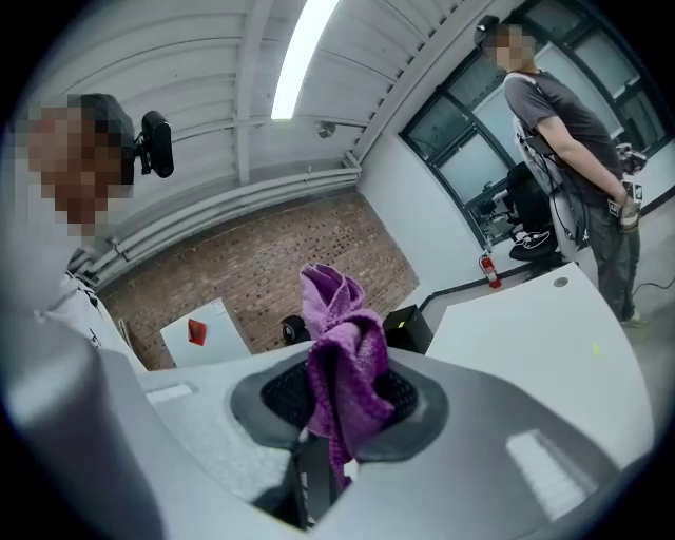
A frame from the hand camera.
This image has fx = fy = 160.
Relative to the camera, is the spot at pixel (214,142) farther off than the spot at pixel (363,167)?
no
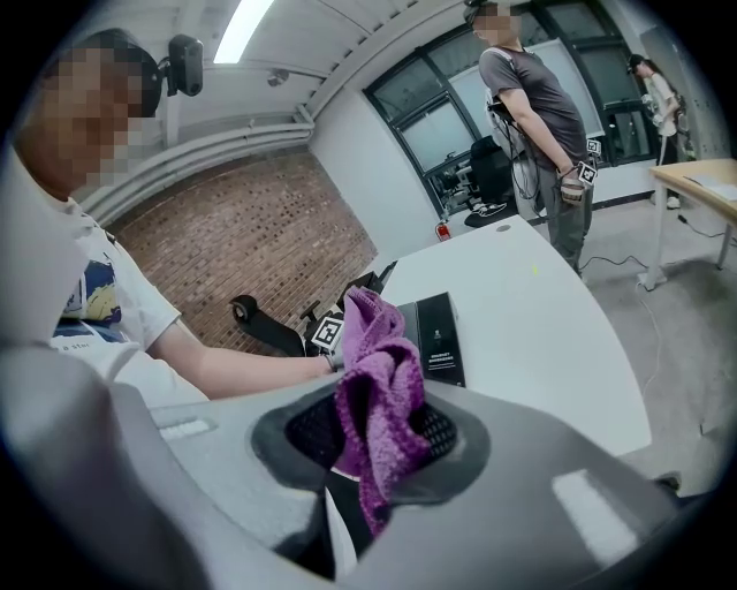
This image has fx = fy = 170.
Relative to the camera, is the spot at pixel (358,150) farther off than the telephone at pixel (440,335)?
yes
